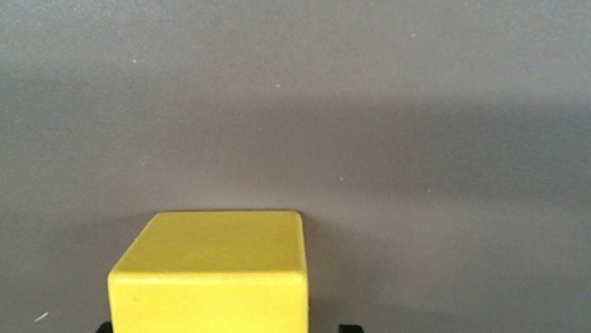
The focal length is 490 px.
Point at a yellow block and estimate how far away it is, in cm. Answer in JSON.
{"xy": [207, 287], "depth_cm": 12.0}
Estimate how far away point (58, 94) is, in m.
0.160
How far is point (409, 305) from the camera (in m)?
0.172
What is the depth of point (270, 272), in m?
0.121
